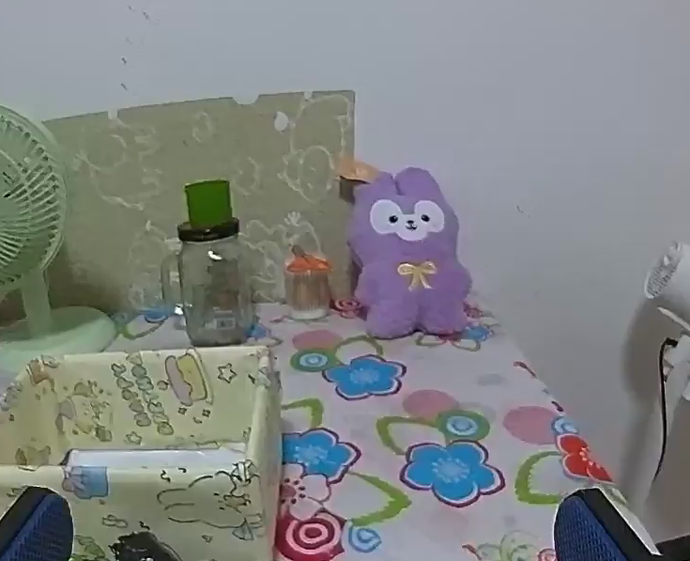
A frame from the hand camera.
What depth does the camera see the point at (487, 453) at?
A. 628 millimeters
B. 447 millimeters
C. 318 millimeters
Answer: B. 447 millimeters
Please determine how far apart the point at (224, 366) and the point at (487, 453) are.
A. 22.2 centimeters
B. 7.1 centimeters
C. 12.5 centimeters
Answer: A. 22.2 centimeters
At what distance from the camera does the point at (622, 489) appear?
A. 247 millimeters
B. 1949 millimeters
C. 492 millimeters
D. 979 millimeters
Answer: D. 979 millimeters
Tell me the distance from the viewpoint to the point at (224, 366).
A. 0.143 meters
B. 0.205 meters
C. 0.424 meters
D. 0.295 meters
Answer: C. 0.424 meters
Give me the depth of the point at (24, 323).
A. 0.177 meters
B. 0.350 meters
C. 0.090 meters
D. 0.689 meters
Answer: D. 0.689 meters
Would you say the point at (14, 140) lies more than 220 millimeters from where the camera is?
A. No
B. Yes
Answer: B. Yes
